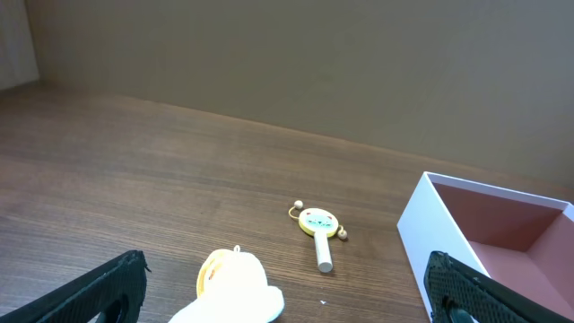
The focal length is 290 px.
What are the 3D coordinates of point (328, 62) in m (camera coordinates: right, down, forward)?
(0.076, -0.190, 0.552)

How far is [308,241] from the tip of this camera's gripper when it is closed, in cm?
25.8

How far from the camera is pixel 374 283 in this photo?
12.17 inches

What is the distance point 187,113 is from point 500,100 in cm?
61.9

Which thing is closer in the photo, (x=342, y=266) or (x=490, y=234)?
(x=342, y=266)

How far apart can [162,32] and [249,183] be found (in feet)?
1.155

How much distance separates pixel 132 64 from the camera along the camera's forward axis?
579 mm

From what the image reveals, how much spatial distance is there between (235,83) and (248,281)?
1.477ft

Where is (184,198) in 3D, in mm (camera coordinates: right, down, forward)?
(-132, 46, 368)

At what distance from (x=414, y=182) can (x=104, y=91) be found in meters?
0.648

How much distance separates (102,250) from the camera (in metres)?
0.280

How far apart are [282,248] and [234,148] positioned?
231 millimetres

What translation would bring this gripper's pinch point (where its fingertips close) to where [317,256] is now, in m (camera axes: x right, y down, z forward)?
(0.032, 0.066, 0.215)

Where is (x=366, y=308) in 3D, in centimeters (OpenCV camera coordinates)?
(7.5, 14.2, 28.1)

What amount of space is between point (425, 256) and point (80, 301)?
0.325m

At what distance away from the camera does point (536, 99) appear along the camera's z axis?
55.8cm

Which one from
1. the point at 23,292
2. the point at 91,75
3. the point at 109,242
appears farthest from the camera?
the point at 91,75

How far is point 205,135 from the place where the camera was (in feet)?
1.735

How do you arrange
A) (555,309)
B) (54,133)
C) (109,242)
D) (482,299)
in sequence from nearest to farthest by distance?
(482,299) < (109,242) < (555,309) < (54,133)

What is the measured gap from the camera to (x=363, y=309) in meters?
0.280

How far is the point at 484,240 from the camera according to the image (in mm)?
400

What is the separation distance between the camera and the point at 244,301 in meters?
0.198

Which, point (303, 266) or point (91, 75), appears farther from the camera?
point (91, 75)

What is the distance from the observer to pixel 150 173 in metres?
0.401

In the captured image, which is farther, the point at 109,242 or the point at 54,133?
the point at 54,133

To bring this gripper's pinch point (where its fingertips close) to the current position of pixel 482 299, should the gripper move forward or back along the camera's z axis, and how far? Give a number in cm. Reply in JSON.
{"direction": "back", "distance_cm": 2.7}

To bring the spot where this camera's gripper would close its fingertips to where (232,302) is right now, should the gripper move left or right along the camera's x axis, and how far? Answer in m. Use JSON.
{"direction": "left", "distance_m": 0.037}
